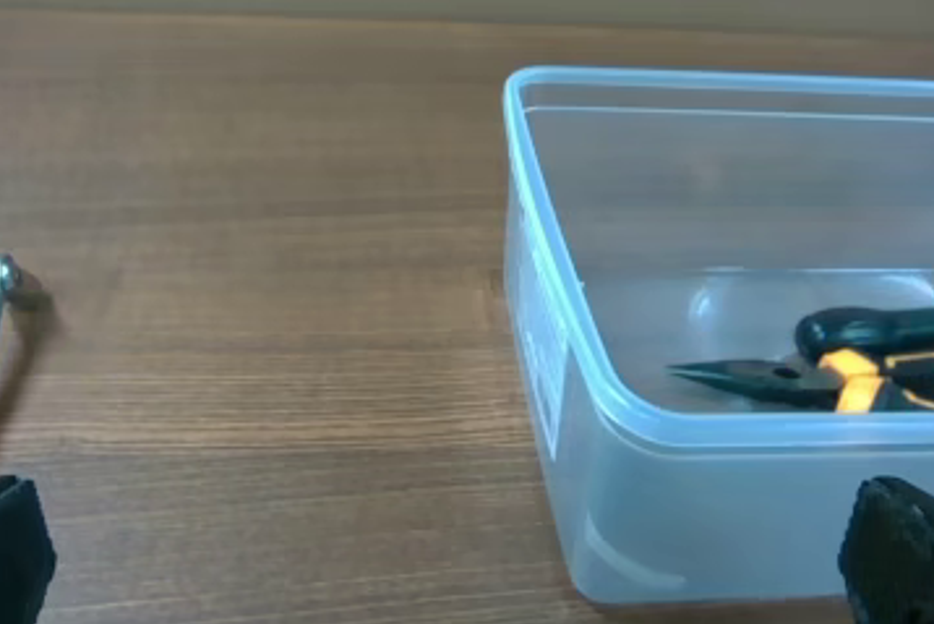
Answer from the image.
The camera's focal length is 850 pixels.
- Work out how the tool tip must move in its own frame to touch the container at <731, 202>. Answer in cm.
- The TCP reaches the container at <731, 202> after a tool-frame translation of 12.2 cm to the right, 8.5 cm down and 26.7 cm forward.
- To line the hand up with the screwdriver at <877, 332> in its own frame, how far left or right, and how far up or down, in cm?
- Go 17.2 cm to the right and 11.9 cm down.
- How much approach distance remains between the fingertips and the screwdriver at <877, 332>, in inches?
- 8.5 in forward.
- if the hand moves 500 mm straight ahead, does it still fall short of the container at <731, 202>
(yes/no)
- No
